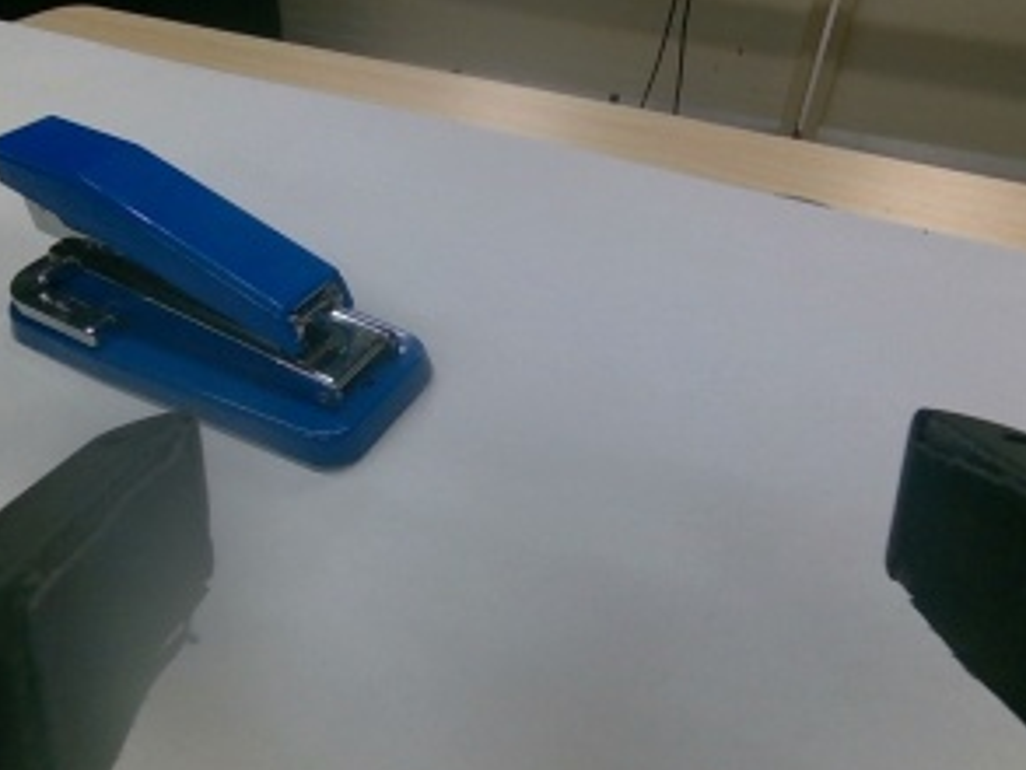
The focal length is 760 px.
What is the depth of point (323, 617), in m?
0.165
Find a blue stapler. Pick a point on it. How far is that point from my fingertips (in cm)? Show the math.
Where the fingertips would meet: at (539, 435), depth ≈ 11.2 cm
Blue stapler: at (173, 299), depth ≈ 21.1 cm
Forward = object depth − fingertip depth = 21.1 − 11.2 = 9.9 cm
Right of the fingertips ≈ -9.4 cm
Down from the fingertips ≈ -3.2 cm
Distance = √(forward² + right² + down²) = √(9.9² + (-9.4)² + (-3.2)²) = 14.0 cm
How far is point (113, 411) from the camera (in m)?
0.213
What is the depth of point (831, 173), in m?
0.350
